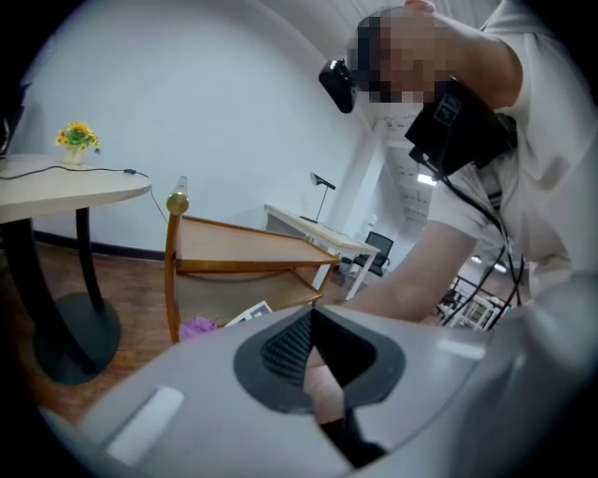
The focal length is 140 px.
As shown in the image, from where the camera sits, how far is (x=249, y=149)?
42.99 inches

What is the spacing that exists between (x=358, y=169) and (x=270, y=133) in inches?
60.43

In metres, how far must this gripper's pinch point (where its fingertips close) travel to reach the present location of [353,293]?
1.685

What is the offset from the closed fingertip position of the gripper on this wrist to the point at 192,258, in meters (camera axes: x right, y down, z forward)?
(-0.209, -0.016, 0.106)

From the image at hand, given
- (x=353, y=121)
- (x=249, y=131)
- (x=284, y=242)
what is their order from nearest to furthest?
(x=284, y=242)
(x=249, y=131)
(x=353, y=121)

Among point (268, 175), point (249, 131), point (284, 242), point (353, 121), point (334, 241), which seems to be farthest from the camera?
point (353, 121)

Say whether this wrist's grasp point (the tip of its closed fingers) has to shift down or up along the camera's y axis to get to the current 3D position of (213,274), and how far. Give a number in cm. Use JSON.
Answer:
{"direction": "down", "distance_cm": 10.7}

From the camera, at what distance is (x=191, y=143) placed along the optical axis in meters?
0.774

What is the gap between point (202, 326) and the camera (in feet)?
0.790

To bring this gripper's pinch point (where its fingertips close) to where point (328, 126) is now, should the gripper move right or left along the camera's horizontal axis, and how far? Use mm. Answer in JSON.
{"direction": "right", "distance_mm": 314}

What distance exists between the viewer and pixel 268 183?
1.348m

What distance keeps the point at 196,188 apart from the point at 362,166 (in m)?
2.246

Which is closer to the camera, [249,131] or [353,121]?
[249,131]

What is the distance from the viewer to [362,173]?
2027mm

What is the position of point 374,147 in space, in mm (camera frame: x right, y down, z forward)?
(1169, -1491, 1924)

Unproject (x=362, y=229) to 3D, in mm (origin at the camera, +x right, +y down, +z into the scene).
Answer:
(1174, -172, 2657)

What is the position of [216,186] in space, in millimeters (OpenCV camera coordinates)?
(-733, -440, 1048)

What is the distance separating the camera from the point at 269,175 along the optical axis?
4.319ft

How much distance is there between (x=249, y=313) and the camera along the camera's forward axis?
216 millimetres

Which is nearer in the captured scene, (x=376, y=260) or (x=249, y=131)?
(x=249, y=131)

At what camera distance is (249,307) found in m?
0.466

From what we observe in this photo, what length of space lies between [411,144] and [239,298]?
2.942m

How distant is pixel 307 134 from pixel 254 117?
629mm

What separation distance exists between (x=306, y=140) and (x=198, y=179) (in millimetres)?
1180

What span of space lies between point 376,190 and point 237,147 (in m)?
3.009

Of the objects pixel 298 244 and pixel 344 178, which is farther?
pixel 344 178

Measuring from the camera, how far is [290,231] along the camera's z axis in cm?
178.2
